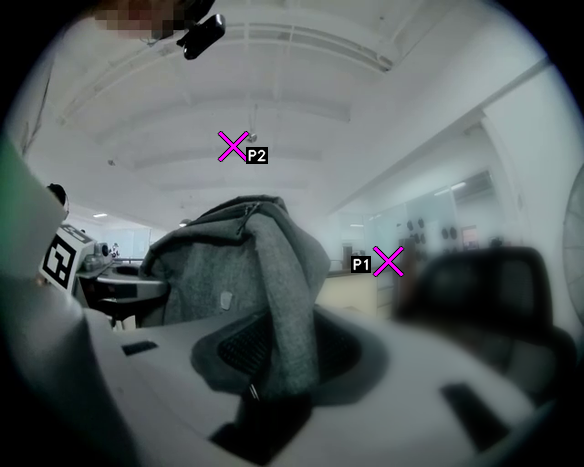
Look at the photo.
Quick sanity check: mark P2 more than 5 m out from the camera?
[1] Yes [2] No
[2] No
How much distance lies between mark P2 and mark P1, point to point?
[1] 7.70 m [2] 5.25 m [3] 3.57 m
[2] 5.25 m
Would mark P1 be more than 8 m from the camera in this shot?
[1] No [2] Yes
[1] No
